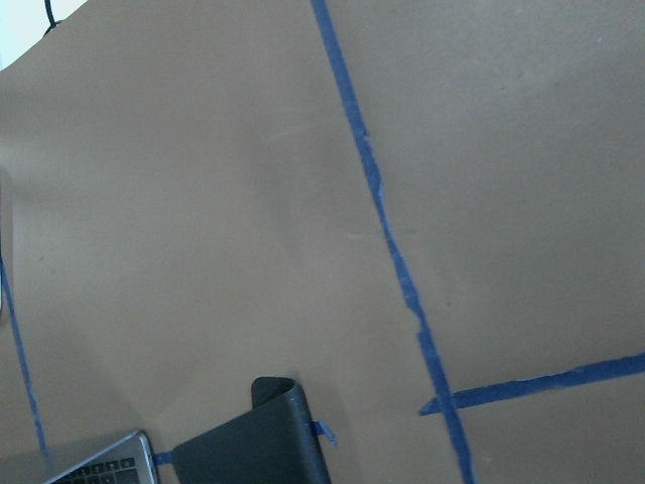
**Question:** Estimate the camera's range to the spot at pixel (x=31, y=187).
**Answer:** 0.45 meters

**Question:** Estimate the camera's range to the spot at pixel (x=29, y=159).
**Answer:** 0.45 meters

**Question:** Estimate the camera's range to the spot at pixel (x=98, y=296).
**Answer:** 0.42 meters

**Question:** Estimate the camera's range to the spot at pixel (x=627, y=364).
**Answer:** 0.25 meters

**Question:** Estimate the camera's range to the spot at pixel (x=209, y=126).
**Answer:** 0.36 meters

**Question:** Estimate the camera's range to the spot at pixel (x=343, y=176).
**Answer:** 0.32 meters

